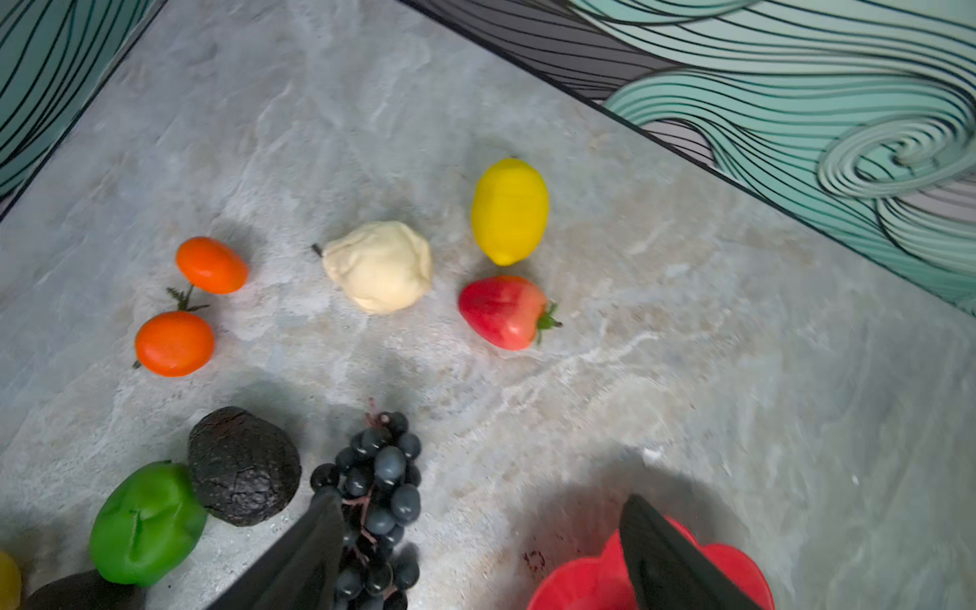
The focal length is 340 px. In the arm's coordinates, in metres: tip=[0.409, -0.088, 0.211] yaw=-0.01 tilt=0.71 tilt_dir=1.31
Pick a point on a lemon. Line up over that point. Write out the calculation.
Lemon: pixel (510, 210)
Spot straight below the gripper: (431, 427)
Gap right in the picture ≈ 0.053 m
Gap up in the picture ≈ 0.162 m
Picture right, in the arm's axes = (cos(yaw), sin(yaw)) = (cos(-0.01), sin(-0.01)) = (1.000, -0.010)
Picture up, in the arm's axes = (-sin(yaw), cos(yaw)) = (0.010, 1.000)
Move = gap right * picture right + gap up * picture up = 0.053 * (1.000, -0.010) + 0.162 * (0.010, 1.000) = (0.055, 0.161) m
New position = tip + move = (0.409, -0.088) + (0.055, 0.161) = (0.464, 0.073) m
Length of the move = sqrt(0.055^2 + 0.161^2) = 0.170 m
Lined up before moving (within 0.02 m)? 0.170 >= 0.02, so no
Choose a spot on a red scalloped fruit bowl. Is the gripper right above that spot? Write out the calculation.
Red scalloped fruit bowl: pixel (587, 583)
Spot straight below the gripper: (431, 427)
Gap right in the picture ≈ 0.112 m
Gap up in the picture ≈ -0.100 m
Picture right, in the arm's axes = (cos(yaw), sin(yaw)) = (cos(-0.01), sin(-0.01)) = (1.000, -0.010)
Picture up, in the arm's axes = (-sin(yaw), cos(yaw)) = (0.010, 1.000)
Move = gap right * picture right + gap up * picture up = 0.112 * (1.000, -0.010) + (-0.100) * (0.010, 1.000) = (0.111, -0.101) m
New position = tip + move = (0.409, -0.088) + (0.111, -0.101) = (0.520, -0.189) m
Length of the move = sqrt(0.111^2 + (-0.101)^2) = 0.150 m
Lined up (within 0.02 m)? 0.150 >= 0.02, so no
